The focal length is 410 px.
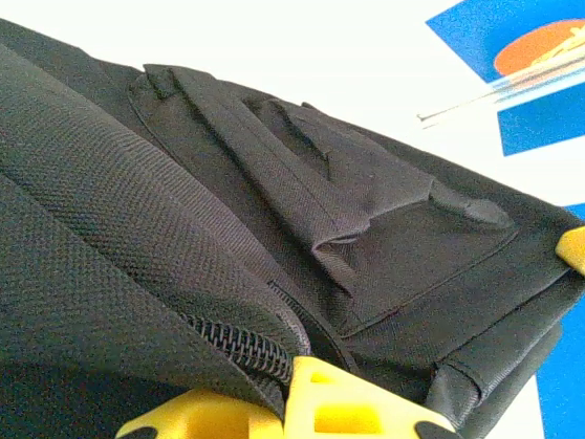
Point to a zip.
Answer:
[242, 347]

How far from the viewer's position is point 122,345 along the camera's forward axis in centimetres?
6.7

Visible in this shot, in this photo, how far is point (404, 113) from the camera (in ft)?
2.64

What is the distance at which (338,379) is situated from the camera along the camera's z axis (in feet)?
0.26

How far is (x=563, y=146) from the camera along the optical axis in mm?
723

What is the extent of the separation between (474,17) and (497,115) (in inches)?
10.00

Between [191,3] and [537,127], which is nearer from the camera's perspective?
[191,3]

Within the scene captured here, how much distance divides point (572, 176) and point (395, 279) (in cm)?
62.9

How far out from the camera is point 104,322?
0.221 feet

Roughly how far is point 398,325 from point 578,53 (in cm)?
71.5

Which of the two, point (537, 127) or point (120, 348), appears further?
point (537, 127)

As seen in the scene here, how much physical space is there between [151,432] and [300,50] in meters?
0.61

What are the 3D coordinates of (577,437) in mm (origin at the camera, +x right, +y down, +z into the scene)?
(441, 339, 643)

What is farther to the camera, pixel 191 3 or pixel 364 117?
pixel 364 117

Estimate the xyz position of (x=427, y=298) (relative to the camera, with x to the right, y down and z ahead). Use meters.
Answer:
(0.077, 0.045, 0.236)

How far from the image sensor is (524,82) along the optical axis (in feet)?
2.50

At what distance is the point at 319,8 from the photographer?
58.2 centimetres

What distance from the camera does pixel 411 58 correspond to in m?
0.70
